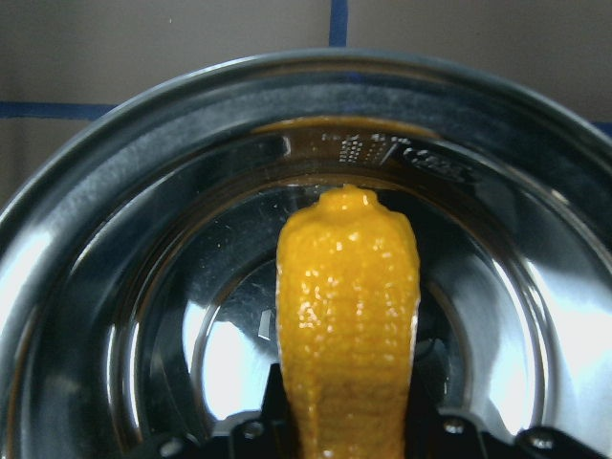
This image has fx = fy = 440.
Say how far the tool tip is from the corn seen at (347, 257). Tell me briefly. Answer: Measured at the fingertips, my distance to the corn seen at (347, 257) is 2.3 inches.
